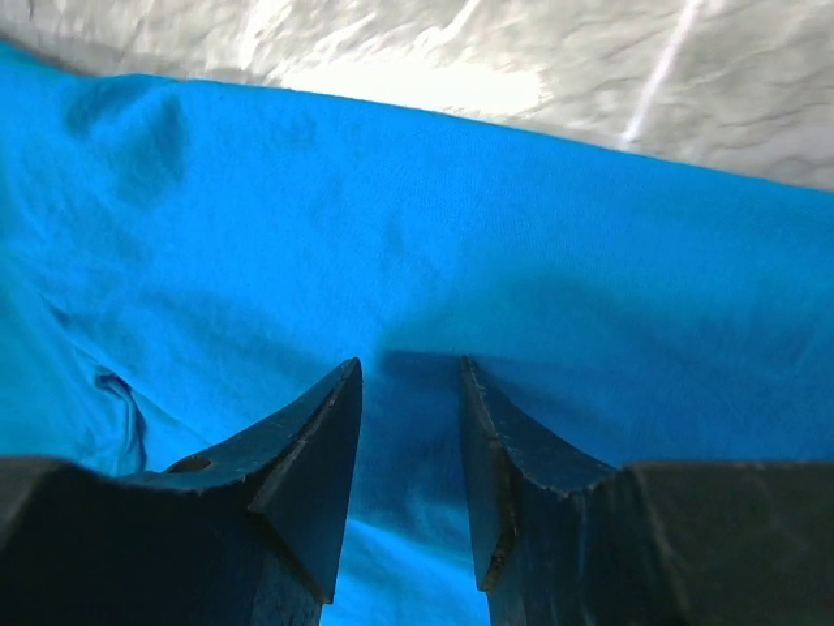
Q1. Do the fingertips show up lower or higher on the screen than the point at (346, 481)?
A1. higher

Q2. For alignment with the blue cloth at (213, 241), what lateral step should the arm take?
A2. left 6.3 cm

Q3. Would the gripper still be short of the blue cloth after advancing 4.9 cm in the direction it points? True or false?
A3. false

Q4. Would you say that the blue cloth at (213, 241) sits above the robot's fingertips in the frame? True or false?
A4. true

